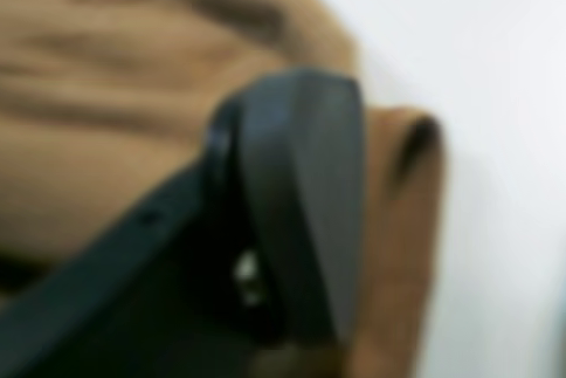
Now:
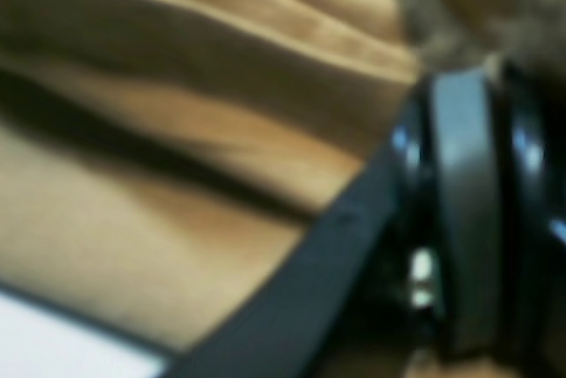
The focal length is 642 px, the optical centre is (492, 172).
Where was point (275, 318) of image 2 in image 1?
on the gripper
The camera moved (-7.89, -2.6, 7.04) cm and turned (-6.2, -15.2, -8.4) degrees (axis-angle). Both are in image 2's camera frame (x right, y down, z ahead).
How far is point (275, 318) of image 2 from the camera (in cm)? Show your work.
Match in image 1: it moves with the camera, so can't triangulate
Depth by eye: about 6.6 cm
